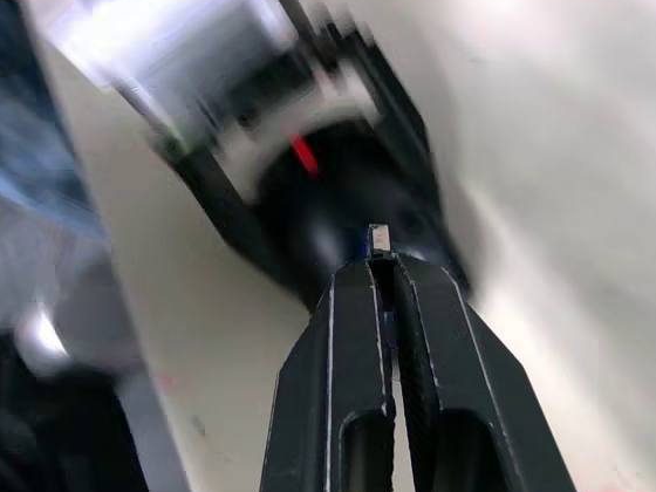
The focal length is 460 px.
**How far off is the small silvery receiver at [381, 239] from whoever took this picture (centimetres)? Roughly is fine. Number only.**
10

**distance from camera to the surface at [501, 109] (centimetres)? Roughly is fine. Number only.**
19

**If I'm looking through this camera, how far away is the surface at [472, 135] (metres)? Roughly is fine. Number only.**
0.19

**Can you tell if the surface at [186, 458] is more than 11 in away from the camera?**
no

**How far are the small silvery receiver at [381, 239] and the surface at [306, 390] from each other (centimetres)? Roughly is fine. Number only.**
5

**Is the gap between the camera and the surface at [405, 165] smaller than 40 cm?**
yes

